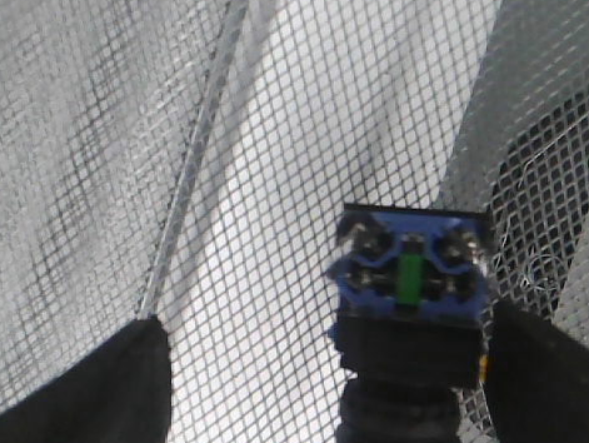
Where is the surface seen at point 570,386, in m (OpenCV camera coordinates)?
(0.039, 0.023, 0.086)

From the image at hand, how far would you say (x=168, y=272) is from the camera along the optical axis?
0.833 ft

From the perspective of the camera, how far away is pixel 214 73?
0.246 metres

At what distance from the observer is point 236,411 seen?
261 millimetres

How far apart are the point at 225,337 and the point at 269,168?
0.237ft

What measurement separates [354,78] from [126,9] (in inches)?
3.61

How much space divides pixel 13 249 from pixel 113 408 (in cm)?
18.2

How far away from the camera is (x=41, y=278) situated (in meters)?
0.250

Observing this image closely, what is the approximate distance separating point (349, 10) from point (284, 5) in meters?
0.026

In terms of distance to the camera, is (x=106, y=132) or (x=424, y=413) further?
(x=106, y=132)

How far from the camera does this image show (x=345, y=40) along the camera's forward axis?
244 millimetres

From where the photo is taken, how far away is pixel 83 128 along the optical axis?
0.241 m

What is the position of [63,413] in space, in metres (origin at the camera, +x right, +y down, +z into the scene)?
(-0.029, 0.024, 0.079)

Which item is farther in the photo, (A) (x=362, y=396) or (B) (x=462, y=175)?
(B) (x=462, y=175)

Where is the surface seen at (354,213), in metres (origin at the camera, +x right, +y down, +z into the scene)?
(0.013, -0.002, 0.131)

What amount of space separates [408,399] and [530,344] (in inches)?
1.09

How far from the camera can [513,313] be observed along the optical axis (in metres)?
0.109

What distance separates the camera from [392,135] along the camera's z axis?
0.246 m

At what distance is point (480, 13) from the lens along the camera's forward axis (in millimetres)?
240

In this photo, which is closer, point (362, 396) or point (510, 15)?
point (362, 396)
